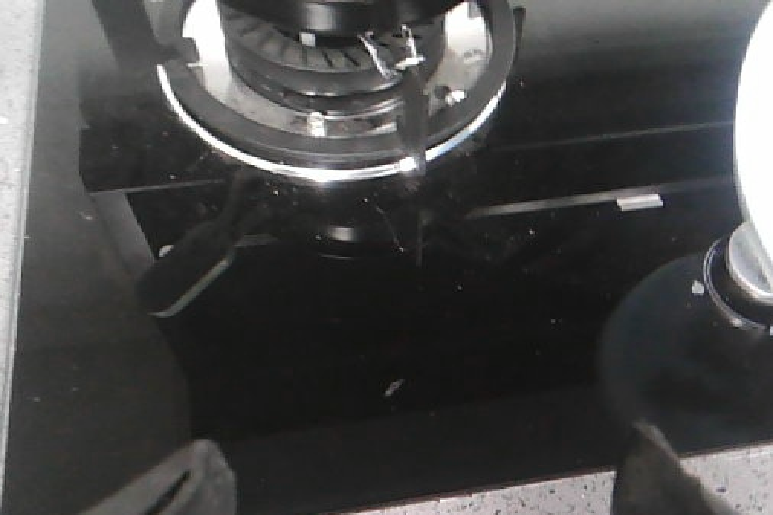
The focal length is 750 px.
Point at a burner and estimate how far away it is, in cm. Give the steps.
Location: (312, 107)
Edge pixels: (164, 91), (501, 91)
Size in the image = 501 − 164 = 337 px
Real size ≈ 16.2 cm
Depth = focal length × real size / size in the image = 750 × 16.2 / 337 = 36.1 cm
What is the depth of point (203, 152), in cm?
35.2
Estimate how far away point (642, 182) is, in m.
0.355
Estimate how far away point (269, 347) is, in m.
0.304
